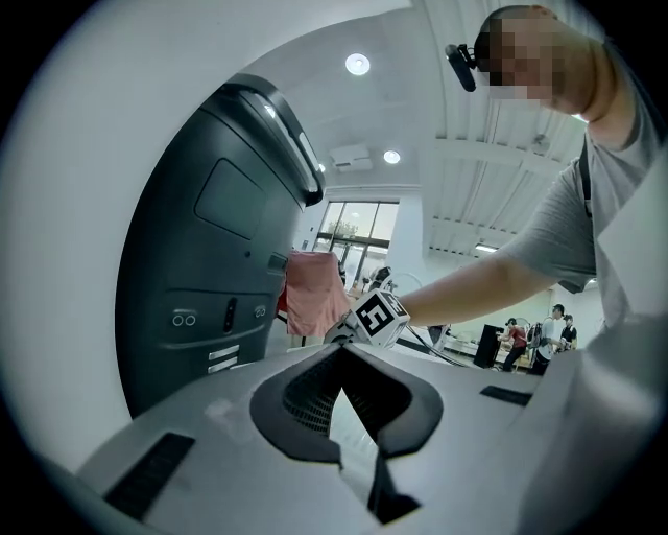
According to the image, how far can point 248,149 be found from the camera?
25.6cm

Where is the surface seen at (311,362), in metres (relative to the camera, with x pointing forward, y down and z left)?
(0.082, 0.055, 0.014)

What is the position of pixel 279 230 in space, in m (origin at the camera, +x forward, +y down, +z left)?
(0.438, -0.106, 0.165)

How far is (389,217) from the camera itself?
5490 mm

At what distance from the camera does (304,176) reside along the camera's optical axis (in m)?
0.444

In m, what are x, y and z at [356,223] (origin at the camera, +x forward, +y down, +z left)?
(6.098, -1.734, -0.815)

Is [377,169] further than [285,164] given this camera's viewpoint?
Yes

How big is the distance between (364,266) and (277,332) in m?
4.727

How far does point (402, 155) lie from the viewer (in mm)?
3822

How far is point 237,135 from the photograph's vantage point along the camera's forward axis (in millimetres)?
220

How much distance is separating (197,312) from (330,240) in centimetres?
636.8

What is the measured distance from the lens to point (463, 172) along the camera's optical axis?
156.9cm

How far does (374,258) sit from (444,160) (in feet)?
13.396

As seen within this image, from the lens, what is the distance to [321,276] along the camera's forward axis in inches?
39.69

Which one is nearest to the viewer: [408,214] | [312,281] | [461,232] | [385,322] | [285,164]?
[385,322]

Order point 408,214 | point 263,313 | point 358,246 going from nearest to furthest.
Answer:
1. point 263,313
2. point 408,214
3. point 358,246

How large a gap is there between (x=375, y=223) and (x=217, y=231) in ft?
19.539

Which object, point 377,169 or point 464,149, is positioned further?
point 377,169

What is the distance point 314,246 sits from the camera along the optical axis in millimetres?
6714

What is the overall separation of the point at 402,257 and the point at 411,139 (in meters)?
3.427

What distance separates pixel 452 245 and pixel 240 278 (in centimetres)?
480.6

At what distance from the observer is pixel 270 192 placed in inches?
14.07

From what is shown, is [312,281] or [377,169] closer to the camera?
[312,281]
